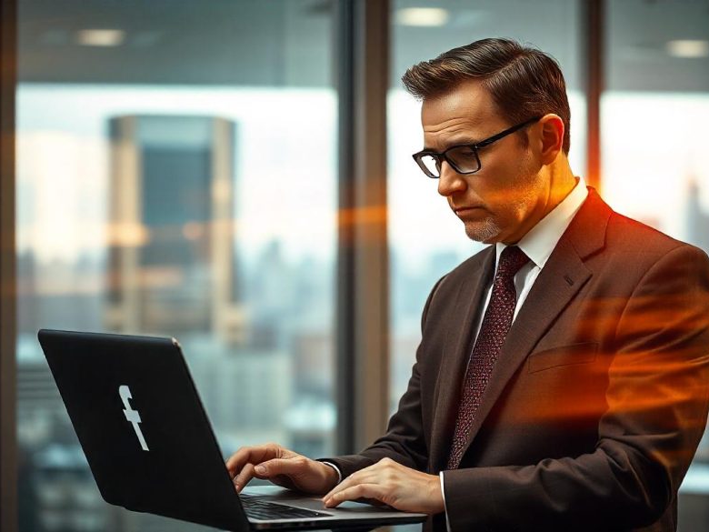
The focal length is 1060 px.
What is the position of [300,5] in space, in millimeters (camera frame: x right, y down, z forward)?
(-183, -886, 3620)

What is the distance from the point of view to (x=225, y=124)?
3536 mm

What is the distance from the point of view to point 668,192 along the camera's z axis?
3803 mm

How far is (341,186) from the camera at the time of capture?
3653 millimetres

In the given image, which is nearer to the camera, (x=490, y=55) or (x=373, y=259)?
(x=490, y=55)

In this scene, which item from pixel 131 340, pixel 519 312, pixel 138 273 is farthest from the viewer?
pixel 138 273

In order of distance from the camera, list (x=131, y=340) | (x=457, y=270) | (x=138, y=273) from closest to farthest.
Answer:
(x=131, y=340) < (x=457, y=270) < (x=138, y=273)

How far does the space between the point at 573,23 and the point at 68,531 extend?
244cm

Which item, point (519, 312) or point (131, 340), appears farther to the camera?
point (519, 312)

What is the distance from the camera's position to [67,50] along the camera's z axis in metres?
3.33

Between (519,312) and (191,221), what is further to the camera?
(191,221)

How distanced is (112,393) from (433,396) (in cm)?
65

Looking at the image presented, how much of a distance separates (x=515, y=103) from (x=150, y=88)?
187 centimetres

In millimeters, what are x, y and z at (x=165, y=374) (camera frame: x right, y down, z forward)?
(-267, 153, 1519)

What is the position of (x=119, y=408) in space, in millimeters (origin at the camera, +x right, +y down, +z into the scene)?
(-360, 219, 1646)

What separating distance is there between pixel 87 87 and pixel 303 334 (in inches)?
41.8

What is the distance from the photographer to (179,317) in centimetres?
346

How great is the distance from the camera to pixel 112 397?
1649 mm

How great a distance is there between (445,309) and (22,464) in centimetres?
171

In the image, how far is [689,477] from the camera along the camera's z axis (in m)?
3.78

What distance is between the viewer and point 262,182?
356 cm

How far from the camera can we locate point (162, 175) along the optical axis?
3.45m

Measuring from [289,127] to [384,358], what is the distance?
2.80 ft
